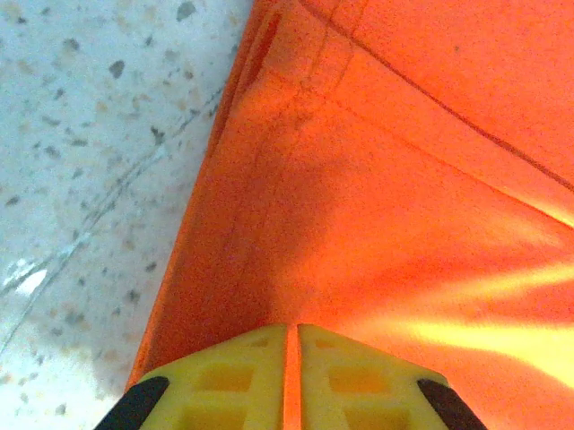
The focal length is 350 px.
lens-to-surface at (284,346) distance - 0.076 meters.
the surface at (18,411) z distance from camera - 0.087 meters.
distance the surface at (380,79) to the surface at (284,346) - 0.069 meters.
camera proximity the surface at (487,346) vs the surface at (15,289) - The surface at (15,289).
